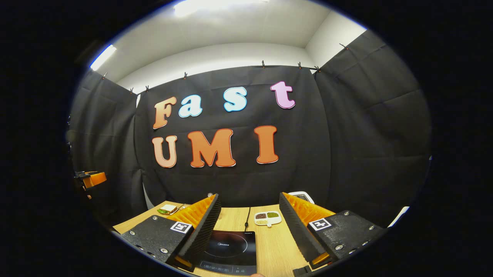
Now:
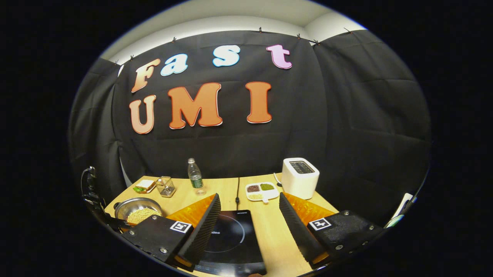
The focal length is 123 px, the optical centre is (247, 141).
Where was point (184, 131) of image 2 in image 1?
[203, 169]
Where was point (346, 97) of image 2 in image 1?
[347, 128]
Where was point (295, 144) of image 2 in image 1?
[301, 178]
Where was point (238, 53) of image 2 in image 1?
[245, 96]
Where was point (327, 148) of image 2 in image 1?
[332, 178]
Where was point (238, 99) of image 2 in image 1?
[248, 143]
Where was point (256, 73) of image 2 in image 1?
[263, 116]
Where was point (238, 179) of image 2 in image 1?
[250, 208]
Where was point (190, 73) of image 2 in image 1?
[205, 117]
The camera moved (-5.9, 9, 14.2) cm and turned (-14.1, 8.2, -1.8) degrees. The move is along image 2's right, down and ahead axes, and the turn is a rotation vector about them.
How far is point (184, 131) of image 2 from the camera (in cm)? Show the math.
Match in image 1: (203, 169)
Lens distortion: too large to triangulate
Depth by eye ≈ 73.4 cm
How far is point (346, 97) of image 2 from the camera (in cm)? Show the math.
Match in image 1: (347, 128)
Lens distortion: too large to triangulate
Depth by eye ≈ 63.9 cm
